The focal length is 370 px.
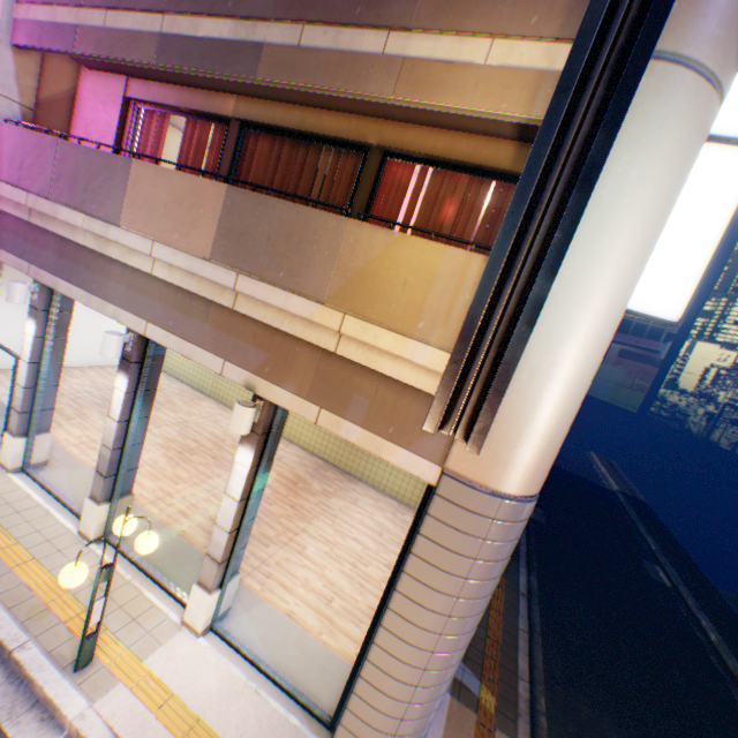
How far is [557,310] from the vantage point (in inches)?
150

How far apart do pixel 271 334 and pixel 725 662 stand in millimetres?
15220

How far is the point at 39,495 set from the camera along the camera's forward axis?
770 cm

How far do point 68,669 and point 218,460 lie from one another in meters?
6.26

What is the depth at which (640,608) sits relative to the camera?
11.6 m

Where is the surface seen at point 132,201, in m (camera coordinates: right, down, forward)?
(-3.77, -2.67, 5.86)

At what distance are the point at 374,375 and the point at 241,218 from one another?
2838 mm

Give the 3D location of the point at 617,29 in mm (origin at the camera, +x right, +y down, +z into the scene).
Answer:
(1276, -1744, 1895)

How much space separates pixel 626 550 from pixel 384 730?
15.1 metres

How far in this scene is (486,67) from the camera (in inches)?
149

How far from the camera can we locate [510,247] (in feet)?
6.97

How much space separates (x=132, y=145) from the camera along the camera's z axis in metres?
7.96

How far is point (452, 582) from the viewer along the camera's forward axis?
4.40 meters

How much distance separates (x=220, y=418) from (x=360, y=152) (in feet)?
36.3

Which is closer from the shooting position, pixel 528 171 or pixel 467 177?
pixel 528 171

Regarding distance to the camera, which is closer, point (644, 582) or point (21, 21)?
point (21, 21)

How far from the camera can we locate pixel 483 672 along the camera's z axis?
7.20 metres

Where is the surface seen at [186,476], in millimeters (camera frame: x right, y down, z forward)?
(-4907, 2894, 9906)

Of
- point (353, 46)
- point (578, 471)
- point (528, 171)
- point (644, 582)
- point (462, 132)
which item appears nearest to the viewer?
point (528, 171)

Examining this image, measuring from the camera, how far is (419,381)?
14.1 ft

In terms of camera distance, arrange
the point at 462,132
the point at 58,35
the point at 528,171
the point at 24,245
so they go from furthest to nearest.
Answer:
the point at 24,245, the point at 58,35, the point at 462,132, the point at 528,171

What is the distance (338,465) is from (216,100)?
10.8m

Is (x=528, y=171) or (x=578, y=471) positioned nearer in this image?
(x=528, y=171)
